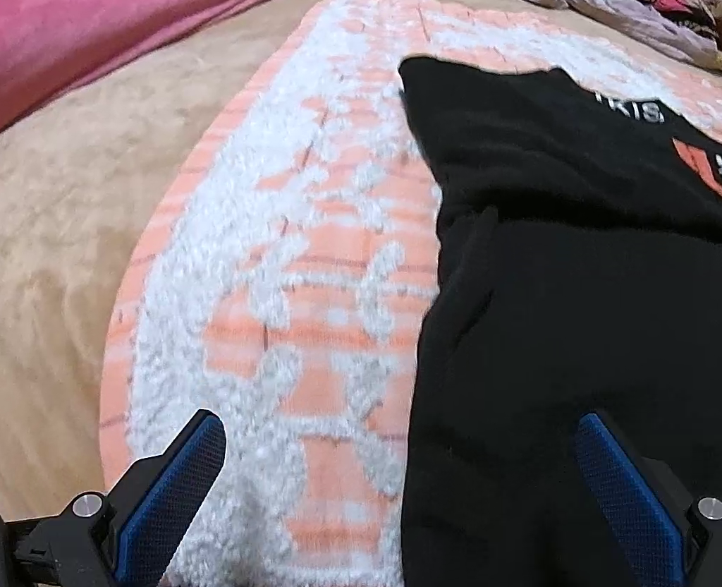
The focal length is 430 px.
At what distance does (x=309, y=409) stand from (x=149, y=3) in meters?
0.523

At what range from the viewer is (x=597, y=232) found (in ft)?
0.691

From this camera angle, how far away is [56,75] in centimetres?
33.2

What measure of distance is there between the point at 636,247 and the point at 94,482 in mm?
280

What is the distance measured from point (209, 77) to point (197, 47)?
0.400 feet

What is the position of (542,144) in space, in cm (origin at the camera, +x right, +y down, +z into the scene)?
(10.7, -8.9, 23.2)

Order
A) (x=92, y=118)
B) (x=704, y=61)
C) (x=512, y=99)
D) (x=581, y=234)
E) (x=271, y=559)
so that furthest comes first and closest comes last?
(x=704, y=61) → (x=92, y=118) → (x=512, y=99) → (x=581, y=234) → (x=271, y=559)

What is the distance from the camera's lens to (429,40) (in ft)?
1.409

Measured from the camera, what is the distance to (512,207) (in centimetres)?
20.9

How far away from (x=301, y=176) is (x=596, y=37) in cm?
66.7

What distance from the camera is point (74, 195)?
0.227 metres

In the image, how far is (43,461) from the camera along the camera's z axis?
13.0 cm

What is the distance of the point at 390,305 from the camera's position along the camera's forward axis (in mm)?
180

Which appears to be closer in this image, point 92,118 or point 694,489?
point 694,489

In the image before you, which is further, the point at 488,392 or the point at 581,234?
the point at 581,234

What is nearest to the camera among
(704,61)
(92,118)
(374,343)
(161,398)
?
(161,398)

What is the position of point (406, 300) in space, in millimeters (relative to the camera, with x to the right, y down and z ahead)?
(19, 3, 182)

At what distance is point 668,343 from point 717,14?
195.9cm

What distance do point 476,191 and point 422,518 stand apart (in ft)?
0.502

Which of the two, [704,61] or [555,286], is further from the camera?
[704,61]

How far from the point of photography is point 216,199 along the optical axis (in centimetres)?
22.1

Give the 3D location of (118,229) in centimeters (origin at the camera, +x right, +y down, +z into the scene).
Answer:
(-13.0, -3.4, 20.4)

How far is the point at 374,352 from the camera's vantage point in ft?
0.553
